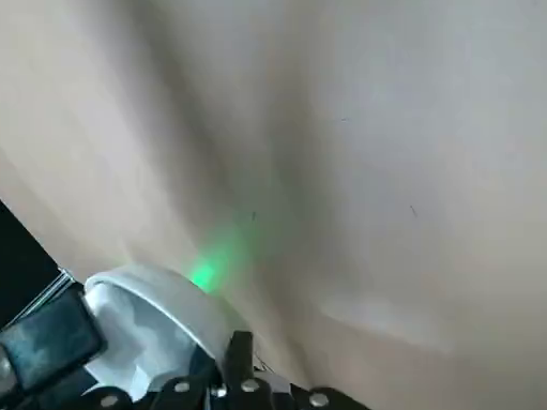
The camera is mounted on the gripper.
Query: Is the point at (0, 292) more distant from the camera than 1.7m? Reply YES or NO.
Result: NO.
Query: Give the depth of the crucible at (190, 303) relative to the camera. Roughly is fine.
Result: Roughly 0.14m.
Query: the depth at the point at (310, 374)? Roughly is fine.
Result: Roughly 0.77m.
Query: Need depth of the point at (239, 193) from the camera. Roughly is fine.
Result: Roughly 0.50m.
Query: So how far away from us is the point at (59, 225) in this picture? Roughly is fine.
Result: Roughly 1.00m.
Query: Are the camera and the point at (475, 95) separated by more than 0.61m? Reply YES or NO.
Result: NO.
